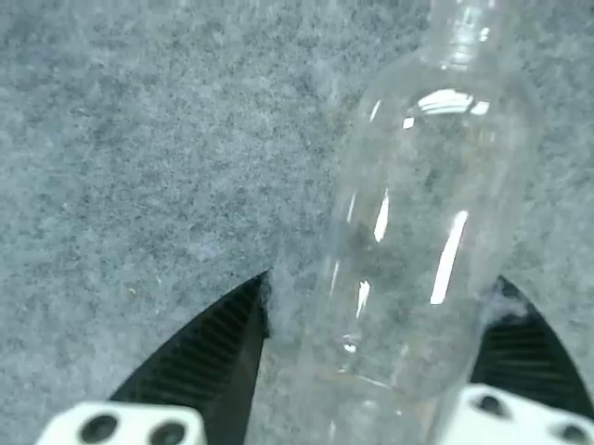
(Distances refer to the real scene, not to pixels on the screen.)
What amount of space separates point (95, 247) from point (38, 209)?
22mm

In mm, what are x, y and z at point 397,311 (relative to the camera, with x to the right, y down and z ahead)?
(29, 26, 120)

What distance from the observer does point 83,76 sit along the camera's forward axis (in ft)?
0.415

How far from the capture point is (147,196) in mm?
129

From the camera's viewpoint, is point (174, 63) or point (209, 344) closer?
point (209, 344)

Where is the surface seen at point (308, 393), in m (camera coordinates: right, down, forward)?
(0.004, 0.054, 0.132)

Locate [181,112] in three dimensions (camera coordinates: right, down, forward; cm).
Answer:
(-3.4, -3.3, 12.4)

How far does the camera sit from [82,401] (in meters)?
0.144

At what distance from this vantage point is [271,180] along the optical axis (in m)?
0.124

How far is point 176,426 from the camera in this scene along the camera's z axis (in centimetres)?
7.4

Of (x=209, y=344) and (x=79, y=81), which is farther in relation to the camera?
(x=79, y=81)

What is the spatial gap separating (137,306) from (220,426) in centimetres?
6.6

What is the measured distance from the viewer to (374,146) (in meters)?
0.118

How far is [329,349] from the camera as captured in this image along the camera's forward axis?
0.128 meters

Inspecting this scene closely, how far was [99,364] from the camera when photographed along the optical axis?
0.462 ft

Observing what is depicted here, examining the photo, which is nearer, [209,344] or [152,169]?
[209,344]

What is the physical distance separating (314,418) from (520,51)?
0.122 metres

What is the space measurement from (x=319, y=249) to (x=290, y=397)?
49 millimetres

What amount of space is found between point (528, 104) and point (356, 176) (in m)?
0.049

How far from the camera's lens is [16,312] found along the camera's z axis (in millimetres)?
142
